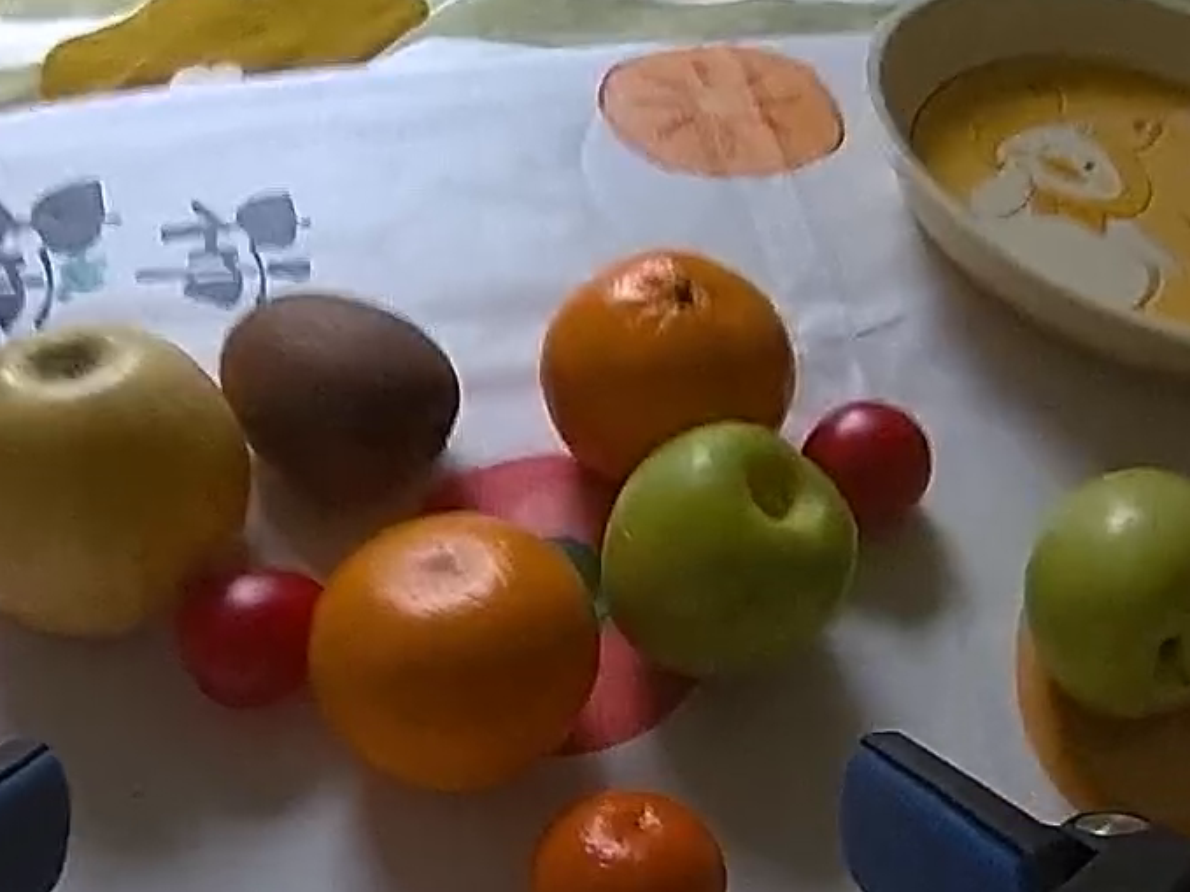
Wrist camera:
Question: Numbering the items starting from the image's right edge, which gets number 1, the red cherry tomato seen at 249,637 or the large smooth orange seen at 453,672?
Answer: the large smooth orange

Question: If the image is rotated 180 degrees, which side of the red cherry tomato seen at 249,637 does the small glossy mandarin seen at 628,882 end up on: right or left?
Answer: left

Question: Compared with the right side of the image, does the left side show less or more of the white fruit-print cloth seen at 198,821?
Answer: more

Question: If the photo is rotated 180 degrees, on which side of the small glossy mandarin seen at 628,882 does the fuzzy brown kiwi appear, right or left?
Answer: right

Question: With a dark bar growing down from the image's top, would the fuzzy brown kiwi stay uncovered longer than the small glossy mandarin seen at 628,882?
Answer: no

